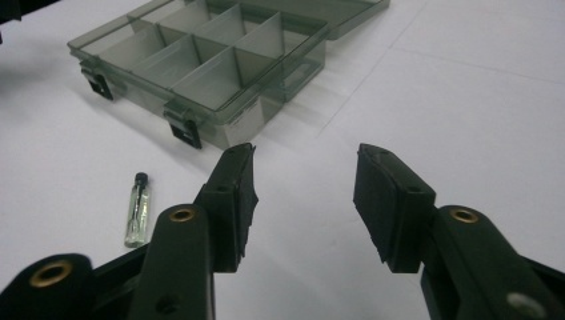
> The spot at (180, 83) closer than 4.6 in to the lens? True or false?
False
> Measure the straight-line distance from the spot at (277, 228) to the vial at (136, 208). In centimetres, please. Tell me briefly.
Going straight from the spot at (277, 228) to the vial at (136, 208) covers 8.9 cm.
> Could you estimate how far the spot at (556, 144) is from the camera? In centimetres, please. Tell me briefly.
The range from the camera to the spot at (556, 144) is 18.3 cm.
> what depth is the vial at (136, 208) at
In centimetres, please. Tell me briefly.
The depth of the vial at (136, 208) is 17.9 cm.
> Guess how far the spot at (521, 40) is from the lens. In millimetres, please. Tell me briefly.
The depth of the spot at (521, 40) is 259 mm.
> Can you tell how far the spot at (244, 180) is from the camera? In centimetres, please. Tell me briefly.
From the lens, the spot at (244, 180) is about 8.5 cm away.
